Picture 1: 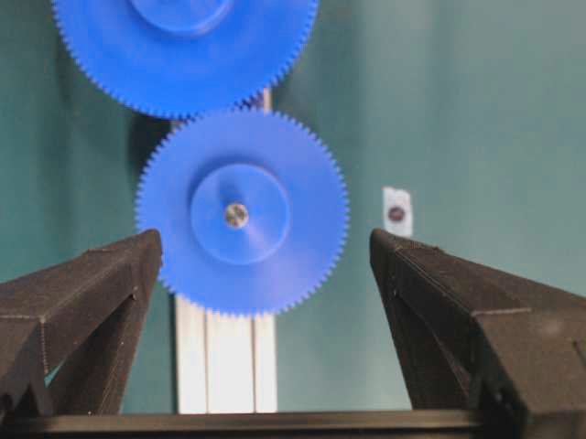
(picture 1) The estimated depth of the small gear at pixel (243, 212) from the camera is 0.32 m.
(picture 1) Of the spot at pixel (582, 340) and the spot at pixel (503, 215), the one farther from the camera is the spot at pixel (503, 215).
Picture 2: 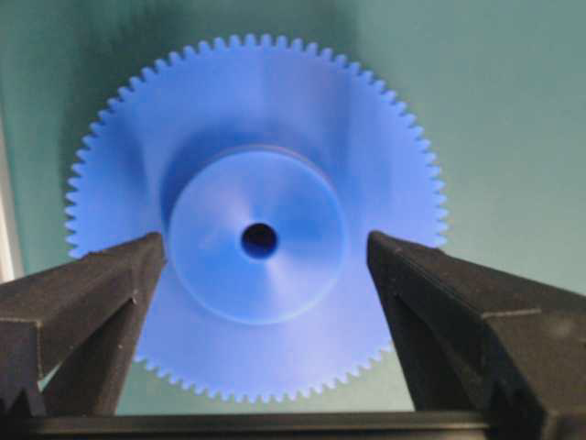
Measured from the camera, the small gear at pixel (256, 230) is 0.21 m away.
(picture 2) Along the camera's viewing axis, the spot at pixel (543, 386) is 0.08 m out.
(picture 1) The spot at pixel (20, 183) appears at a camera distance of 0.41 m.
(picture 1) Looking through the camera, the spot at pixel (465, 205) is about 0.40 m away.
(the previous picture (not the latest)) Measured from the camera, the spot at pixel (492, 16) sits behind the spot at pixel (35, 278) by 0.28 m.
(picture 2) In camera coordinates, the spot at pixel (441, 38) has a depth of 0.21 m.
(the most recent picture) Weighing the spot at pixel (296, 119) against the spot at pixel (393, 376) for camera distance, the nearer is the spot at pixel (296, 119).
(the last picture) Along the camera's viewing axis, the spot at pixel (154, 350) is 0.22 m out.
